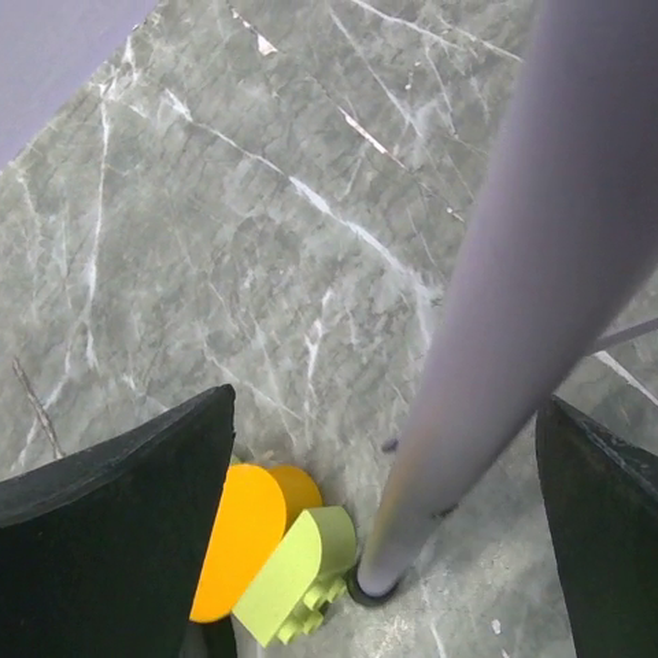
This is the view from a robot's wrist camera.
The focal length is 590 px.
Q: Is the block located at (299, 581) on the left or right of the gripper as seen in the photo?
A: Left.
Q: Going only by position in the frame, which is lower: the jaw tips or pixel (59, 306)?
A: The jaw tips.
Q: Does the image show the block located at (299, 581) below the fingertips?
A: Yes.
